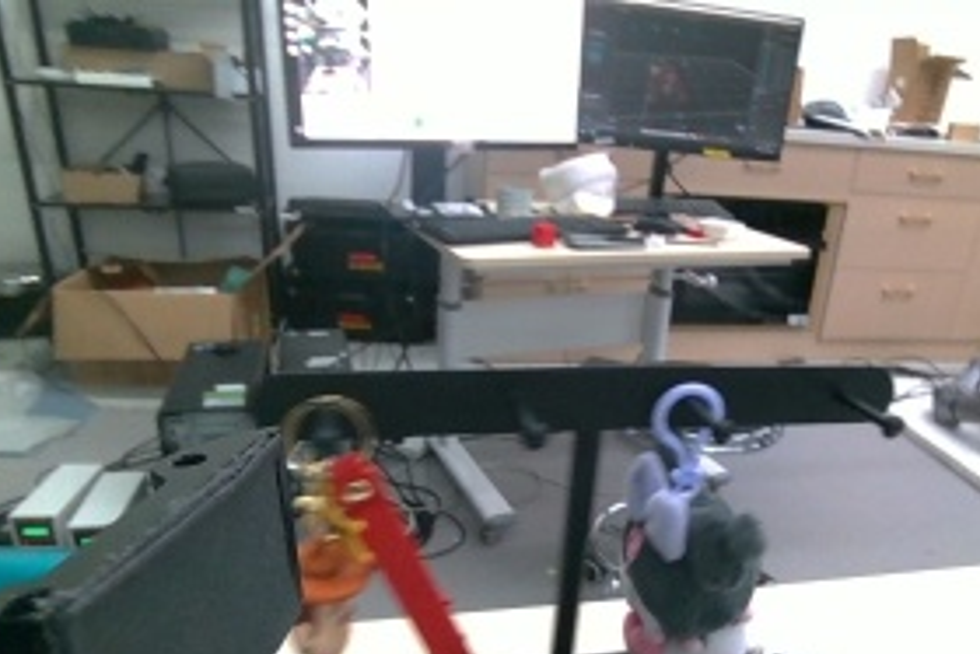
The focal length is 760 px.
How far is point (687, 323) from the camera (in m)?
2.849
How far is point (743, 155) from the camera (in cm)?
185.5
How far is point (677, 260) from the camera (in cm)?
150.3
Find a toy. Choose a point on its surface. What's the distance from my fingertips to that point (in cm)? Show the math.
Where the fingertips would meet: pixel (646, 469), depth: about 11.4 cm
Toy: pixel (691, 543), depth: about 29.8 cm
Forward = object depth - fingertip depth = 29.8 - 11.4 = 18.4 cm
Right of the fingertips: about 3.3 cm
Down from the fingertips: about 4.1 cm
Total distance = sqrt(forward^2 + right^2 + down^2) = sqrt(18.4^2 + 3.3^2 + 4.1^2) = 19.1 cm
